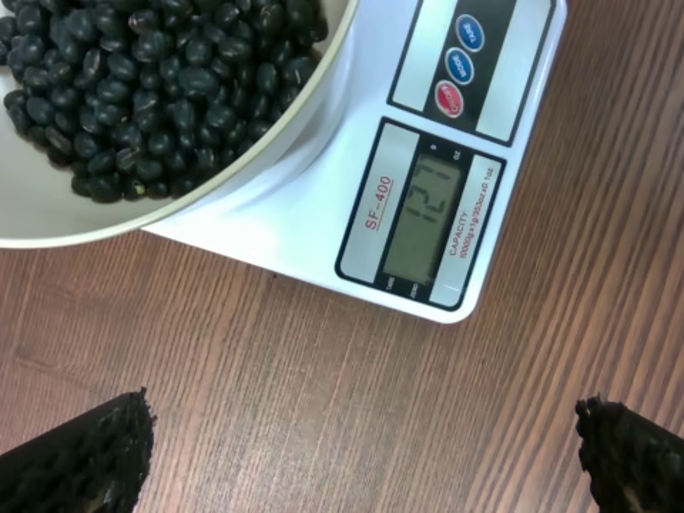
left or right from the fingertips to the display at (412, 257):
right
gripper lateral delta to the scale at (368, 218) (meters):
left by 0.004
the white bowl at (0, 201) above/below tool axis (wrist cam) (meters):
up by 0.027
